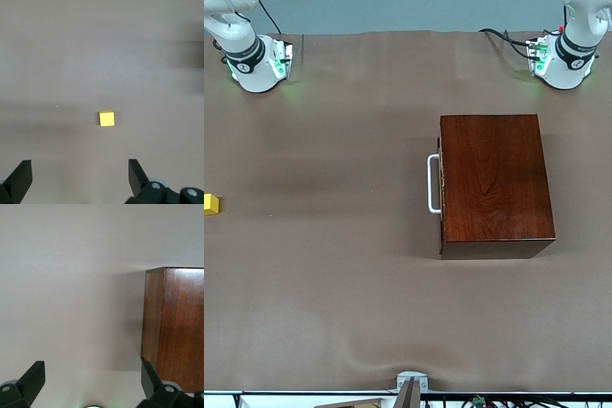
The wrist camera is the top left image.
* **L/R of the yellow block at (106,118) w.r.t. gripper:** right
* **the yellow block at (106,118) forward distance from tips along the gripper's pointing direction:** 42.8 cm
